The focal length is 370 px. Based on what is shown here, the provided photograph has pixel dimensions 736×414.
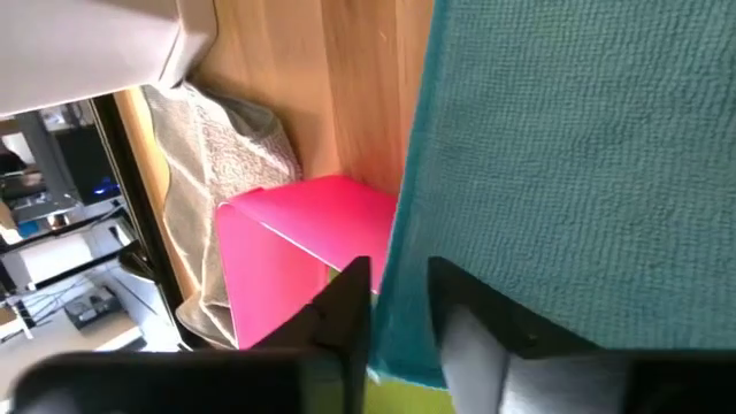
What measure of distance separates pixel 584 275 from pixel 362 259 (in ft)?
0.217

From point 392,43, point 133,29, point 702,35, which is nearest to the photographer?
point 702,35

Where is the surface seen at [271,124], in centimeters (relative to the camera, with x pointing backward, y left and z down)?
(-21.8, 5.8, -5.0)

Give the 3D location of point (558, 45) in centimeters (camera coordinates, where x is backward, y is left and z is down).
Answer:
(-11.2, -5.7, -5.0)

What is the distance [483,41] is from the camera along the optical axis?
0.120m

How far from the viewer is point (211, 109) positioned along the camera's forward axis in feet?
0.828

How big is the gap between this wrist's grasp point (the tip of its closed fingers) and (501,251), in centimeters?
3.2

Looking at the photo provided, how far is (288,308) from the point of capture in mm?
238

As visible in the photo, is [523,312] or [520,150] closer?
[523,312]

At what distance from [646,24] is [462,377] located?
10.6cm

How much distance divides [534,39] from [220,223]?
0.157m

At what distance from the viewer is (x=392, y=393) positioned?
0.825ft

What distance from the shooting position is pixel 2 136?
2.234 metres

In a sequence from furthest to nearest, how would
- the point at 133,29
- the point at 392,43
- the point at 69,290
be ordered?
1. the point at 69,290
2. the point at 133,29
3. the point at 392,43

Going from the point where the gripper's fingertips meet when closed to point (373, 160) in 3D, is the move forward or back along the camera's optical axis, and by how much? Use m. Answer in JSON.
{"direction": "forward", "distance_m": 0.080}

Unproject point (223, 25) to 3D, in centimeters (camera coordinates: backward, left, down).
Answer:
(-22.8, 9.1, -11.4)

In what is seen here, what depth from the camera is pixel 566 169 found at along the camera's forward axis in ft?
0.366

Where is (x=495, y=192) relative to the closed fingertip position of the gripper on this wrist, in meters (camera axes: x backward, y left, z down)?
(-0.008, -0.029, -0.025)

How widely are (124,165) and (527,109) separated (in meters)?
0.438

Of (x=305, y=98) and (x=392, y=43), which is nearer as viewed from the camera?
(x=392, y=43)

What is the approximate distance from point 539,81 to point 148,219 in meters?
0.454

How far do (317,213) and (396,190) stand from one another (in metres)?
0.045

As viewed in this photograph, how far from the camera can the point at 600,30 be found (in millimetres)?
106

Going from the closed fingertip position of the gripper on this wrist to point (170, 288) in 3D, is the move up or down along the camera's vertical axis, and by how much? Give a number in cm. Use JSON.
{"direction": "down", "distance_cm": 7.7}

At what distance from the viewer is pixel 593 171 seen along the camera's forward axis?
0.109 meters

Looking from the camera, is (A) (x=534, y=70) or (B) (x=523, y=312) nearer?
(B) (x=523, y=312)

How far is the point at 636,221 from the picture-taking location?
4.19 inches
